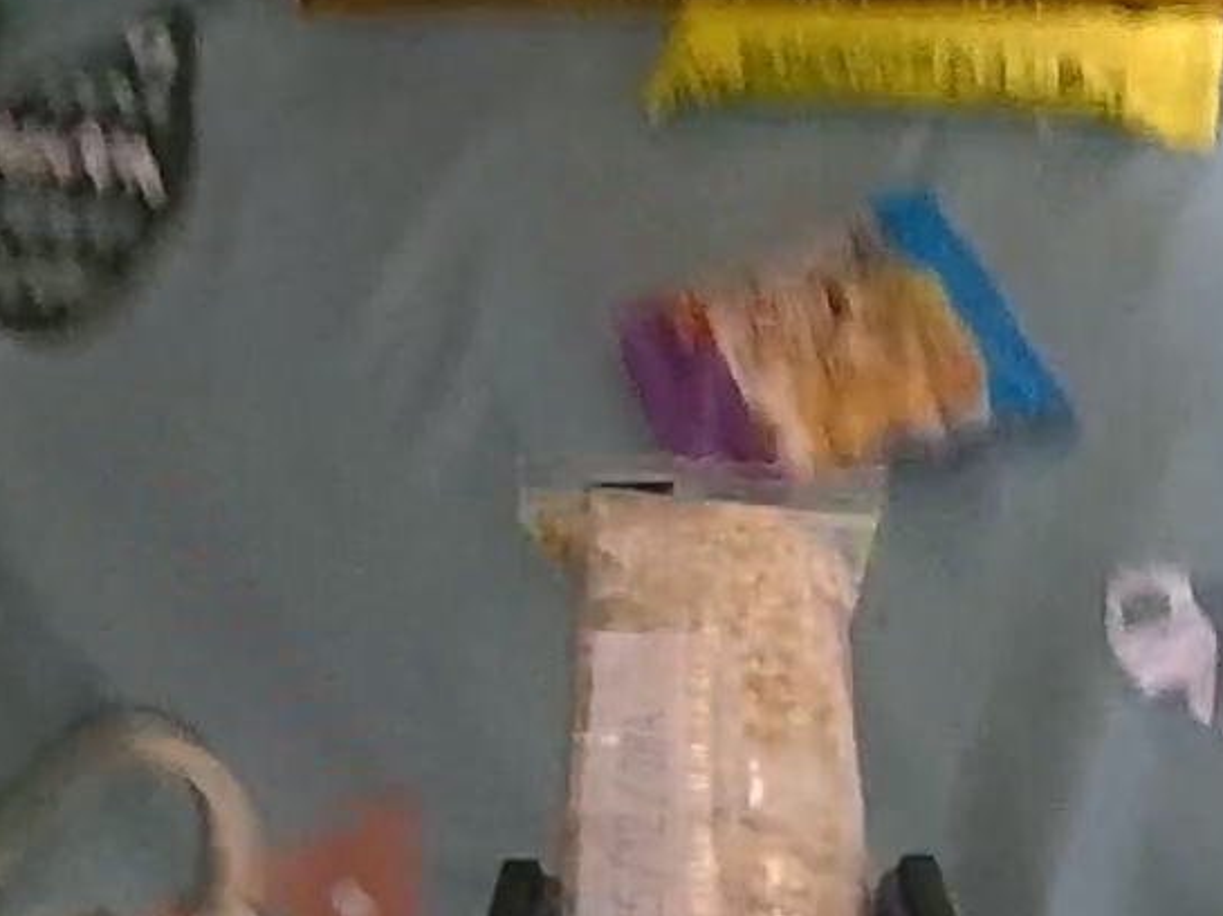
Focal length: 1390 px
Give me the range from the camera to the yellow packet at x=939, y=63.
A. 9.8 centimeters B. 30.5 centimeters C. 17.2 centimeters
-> B.
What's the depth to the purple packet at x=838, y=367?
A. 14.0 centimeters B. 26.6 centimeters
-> B.
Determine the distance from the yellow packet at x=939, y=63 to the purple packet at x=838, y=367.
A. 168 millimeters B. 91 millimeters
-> B.
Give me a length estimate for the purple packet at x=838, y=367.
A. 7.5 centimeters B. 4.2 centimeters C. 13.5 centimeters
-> A.
